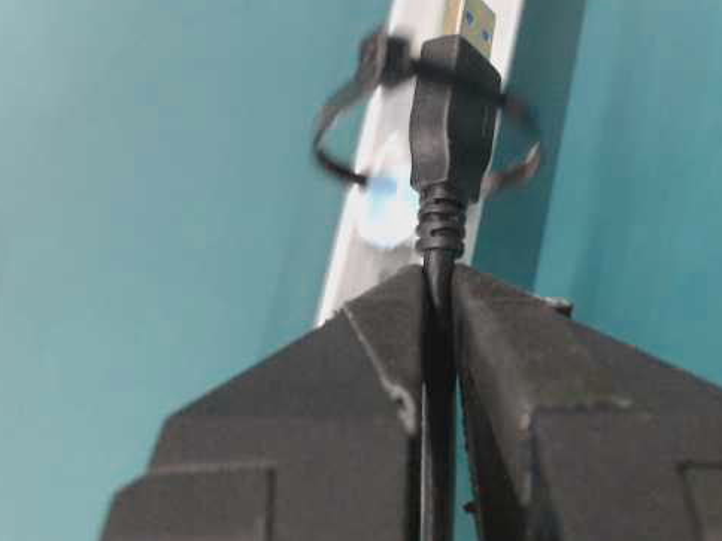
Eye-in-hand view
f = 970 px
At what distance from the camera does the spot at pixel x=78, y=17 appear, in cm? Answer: 24.0
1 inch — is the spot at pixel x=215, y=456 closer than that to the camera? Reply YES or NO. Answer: NO
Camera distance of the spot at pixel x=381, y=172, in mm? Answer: 199
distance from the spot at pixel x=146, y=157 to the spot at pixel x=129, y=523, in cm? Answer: 16.5
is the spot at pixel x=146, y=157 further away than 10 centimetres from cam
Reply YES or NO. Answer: YES
